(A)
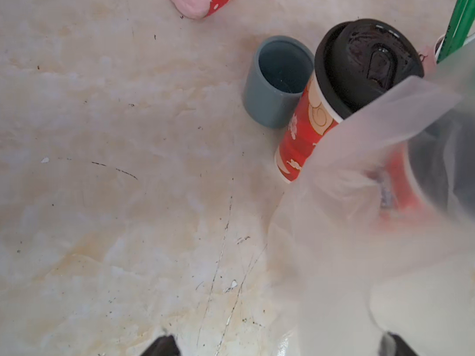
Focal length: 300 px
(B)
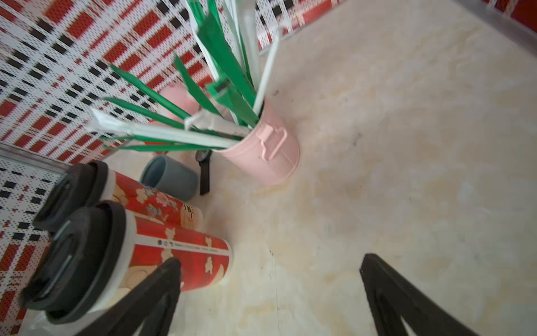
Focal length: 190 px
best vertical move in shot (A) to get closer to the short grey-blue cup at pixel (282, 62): up
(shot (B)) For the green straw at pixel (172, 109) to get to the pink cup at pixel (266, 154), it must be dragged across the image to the right.
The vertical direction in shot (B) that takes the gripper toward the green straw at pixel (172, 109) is up.
